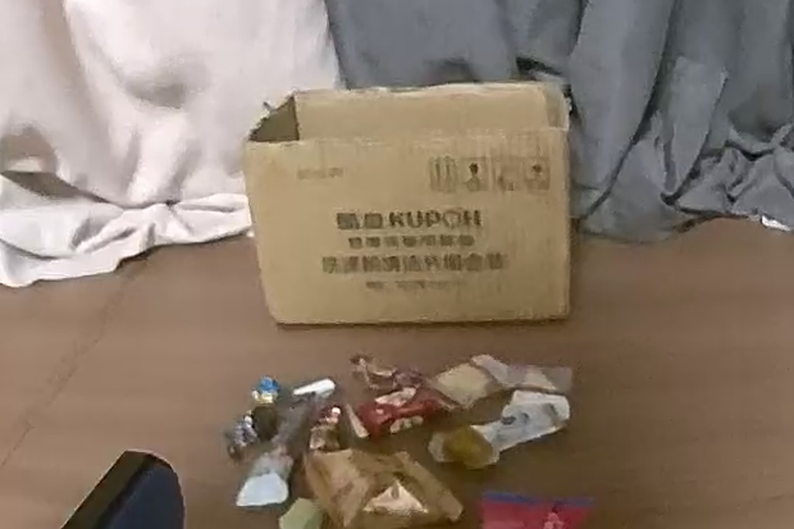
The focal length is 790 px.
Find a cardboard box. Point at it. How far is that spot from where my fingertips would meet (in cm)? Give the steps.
Where the fingertips would meet: at (506, 437), depth ≈ 12.9 cm
Cardboard box: at (419, 204), depth ≈ 54.4 cm
Ahead = object depth - fingertip depth = 54.4 - 12.9 = 41.5 cm
Right of the fingertips ≈ -5.6 cm
Down from the fingertips ≈ -4.7 cm
Straight-line distance = √(ahead² + right² + down²) = √(41.5² + (-5.6)² + (-4.7)²) = 42.1 cm
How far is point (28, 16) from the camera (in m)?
0.593
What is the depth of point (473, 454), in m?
0.446
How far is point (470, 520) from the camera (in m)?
0.408
